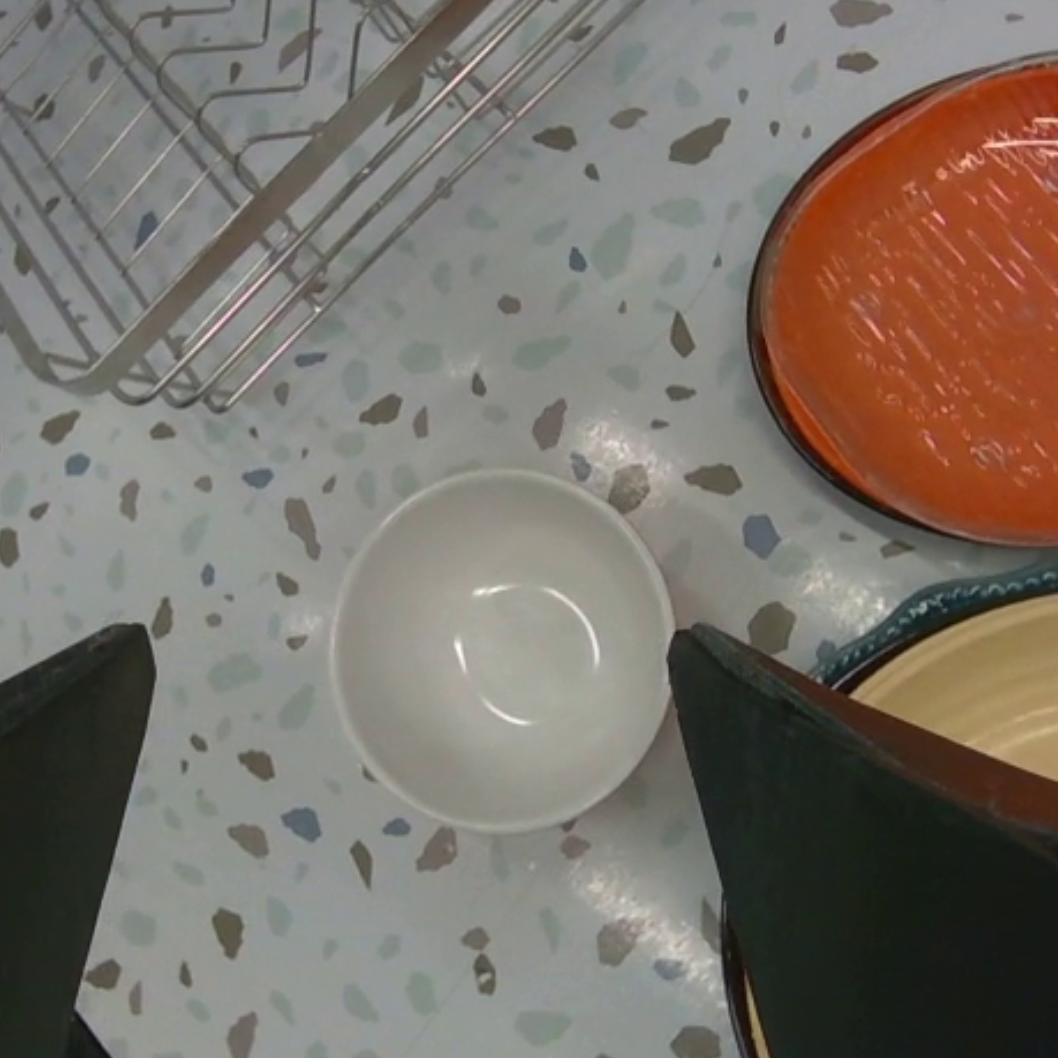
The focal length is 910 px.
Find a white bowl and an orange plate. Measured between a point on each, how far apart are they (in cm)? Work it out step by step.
White bowl: pixel (501, 632), depth ≈ 34.8 cm
Orange plate: pixel (946, 282), depth ≈ 28.8 cm
Difference across the image ≈ 18.2 cm
Depth difference = 34.8 - 28.8 = 6.0 cm
Distance = sqrt(difference across the image^2 + depth difference^2) = sqrt(18.2^2 + 6.0^2) = 19.2 cm
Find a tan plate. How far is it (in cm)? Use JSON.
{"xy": [1024, 683], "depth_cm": 23.7}
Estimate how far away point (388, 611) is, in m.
0.325
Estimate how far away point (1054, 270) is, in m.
0.276
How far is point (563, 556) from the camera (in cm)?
32.8
